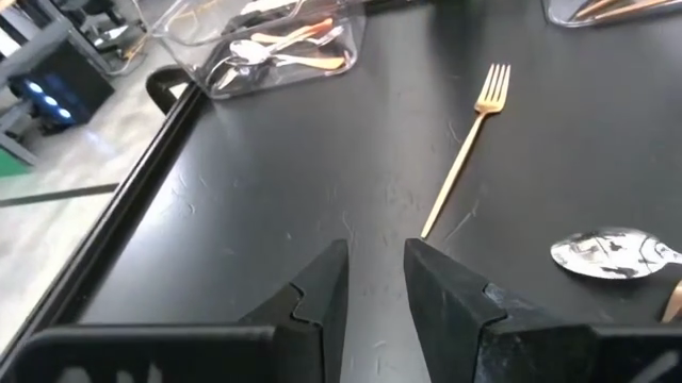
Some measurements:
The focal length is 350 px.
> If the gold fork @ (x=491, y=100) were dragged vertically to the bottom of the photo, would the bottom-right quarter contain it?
yes
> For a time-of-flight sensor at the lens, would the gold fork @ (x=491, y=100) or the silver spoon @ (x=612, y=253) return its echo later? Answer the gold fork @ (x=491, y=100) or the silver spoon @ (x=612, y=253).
the gold fork
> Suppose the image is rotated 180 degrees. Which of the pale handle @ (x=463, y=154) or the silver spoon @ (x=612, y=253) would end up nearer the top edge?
the silver spoon
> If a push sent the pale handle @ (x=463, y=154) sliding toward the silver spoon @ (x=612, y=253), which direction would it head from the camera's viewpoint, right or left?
right
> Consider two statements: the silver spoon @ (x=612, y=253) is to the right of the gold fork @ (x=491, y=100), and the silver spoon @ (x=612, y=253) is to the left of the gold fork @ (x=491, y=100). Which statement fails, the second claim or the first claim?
the second claim
